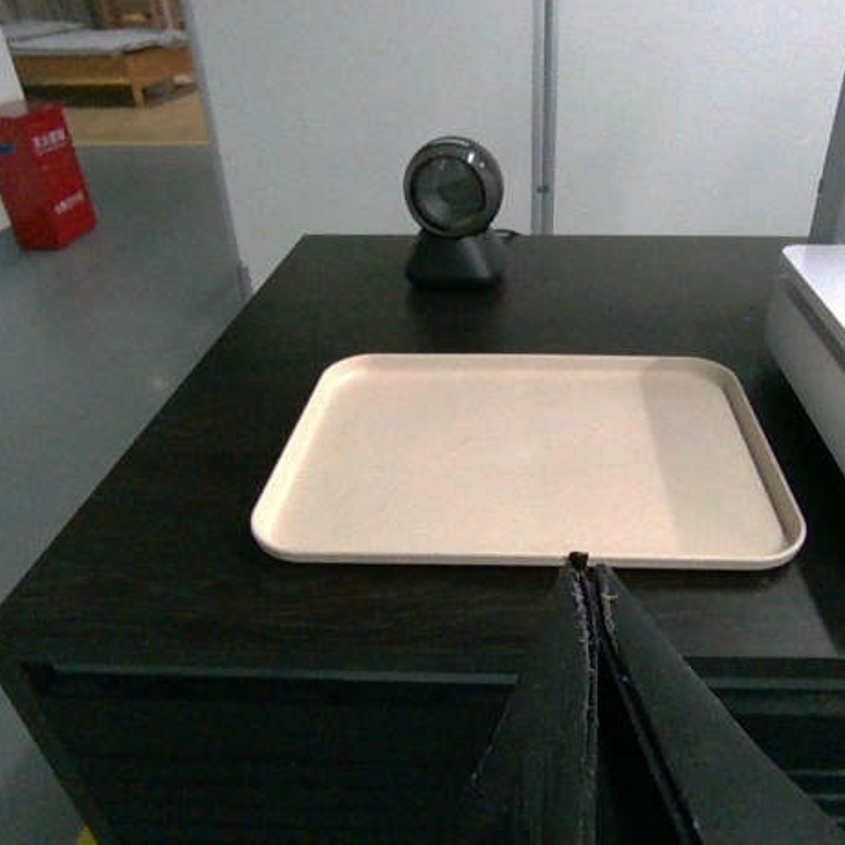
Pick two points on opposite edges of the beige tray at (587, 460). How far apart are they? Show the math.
Actual size ≈ 30.2 cm
Endpoints: (282, 455), (775, 464)
Apparent size = sqrt((775 - 282)^2 + (464 - 455)^2) = 493 px
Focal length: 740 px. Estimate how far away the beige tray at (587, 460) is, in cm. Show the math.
Depth = focal length * actual size / apparent size = 740 * 30.2 / 493 = 45.3 cm
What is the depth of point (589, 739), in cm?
7.9
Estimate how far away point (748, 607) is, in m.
0.36
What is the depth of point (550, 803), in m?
0.06
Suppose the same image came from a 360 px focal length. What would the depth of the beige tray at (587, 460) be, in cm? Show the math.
Depth = focal length * actual size / apparent size = 360 * 30.2 / 493 = 22.1 cm
